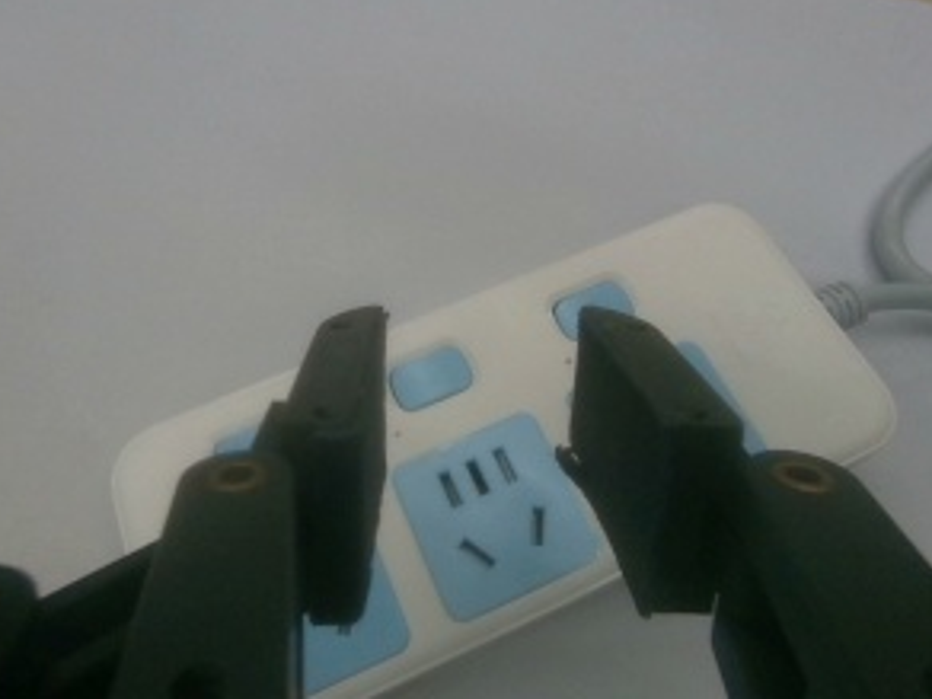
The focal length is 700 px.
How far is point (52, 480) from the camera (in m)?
0.182
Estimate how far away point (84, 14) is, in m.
0.262
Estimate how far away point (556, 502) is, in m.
0.146
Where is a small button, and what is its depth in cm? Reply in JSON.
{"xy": [429, 375], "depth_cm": 16.0}
